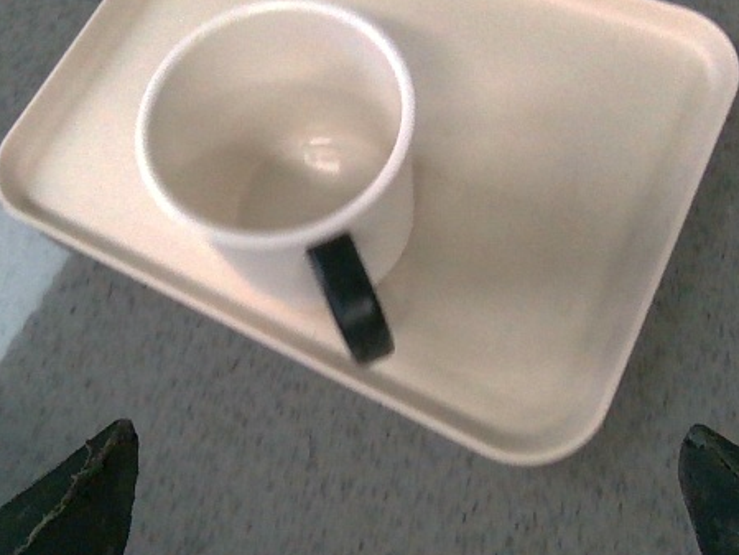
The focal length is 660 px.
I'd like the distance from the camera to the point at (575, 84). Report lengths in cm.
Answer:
It's 31.2 cm away.
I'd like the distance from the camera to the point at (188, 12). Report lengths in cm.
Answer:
It's 35.2 cm away.
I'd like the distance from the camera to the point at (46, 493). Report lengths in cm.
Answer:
It's 7.8 cm away.
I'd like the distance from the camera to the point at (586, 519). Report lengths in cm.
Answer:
It's 24.6 cm away.
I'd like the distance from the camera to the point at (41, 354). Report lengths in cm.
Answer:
It's 29.3 cm away.
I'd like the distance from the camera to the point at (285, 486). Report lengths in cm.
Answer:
It's 26.2 cm away.
